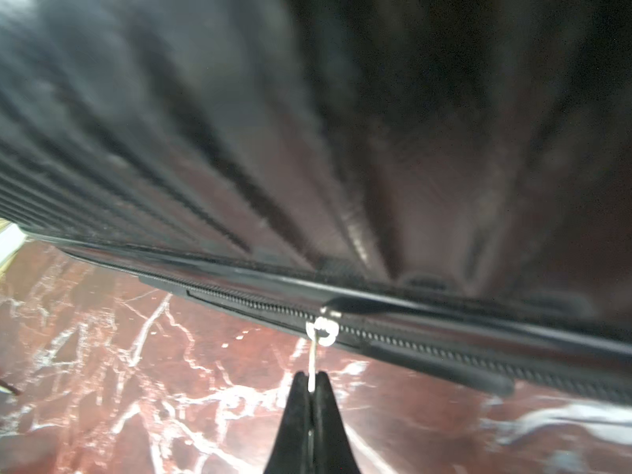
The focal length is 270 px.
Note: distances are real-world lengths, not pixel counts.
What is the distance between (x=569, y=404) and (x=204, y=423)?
0.240 meters

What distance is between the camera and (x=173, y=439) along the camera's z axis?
214 millimetres

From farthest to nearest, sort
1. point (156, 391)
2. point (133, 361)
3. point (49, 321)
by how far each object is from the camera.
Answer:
point (49, 321), point (133, 361), point (156, 391)

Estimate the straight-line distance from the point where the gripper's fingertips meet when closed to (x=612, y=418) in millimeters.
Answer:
162

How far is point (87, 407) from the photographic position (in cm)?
25.7

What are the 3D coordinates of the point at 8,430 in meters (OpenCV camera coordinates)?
(-0.335, 0.196, 0.282)

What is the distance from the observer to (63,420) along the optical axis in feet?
0.858

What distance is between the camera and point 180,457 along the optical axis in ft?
0.675

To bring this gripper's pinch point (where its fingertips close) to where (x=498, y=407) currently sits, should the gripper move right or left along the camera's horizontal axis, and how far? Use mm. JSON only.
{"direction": "right", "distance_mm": 106}

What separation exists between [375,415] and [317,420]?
0.124m

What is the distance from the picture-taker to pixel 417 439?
162 mm

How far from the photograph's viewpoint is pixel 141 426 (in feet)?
0.750

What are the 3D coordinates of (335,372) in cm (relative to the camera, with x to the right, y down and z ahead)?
(1.4, 9.1, 19.2)

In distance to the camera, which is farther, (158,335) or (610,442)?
(158,335)

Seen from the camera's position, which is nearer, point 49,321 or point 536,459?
point 536,459

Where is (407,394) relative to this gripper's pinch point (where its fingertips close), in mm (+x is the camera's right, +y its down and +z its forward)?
(60, 44, 77)

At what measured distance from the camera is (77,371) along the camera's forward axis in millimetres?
281

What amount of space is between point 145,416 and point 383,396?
0.208m

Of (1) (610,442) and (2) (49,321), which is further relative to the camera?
(2) (49,321)

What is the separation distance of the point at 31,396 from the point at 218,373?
25.4 cm

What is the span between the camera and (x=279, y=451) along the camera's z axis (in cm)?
6.3

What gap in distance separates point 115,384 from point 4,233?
18.85 inches

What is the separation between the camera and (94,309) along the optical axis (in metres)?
0.314

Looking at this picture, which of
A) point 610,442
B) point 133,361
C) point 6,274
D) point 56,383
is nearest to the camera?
point 610,442

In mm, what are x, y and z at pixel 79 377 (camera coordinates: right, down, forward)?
(-252, 139, 278)

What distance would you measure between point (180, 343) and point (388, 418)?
19.2cm

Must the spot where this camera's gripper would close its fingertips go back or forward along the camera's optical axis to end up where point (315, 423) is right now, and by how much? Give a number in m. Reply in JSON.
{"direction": "back", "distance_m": 0.023}
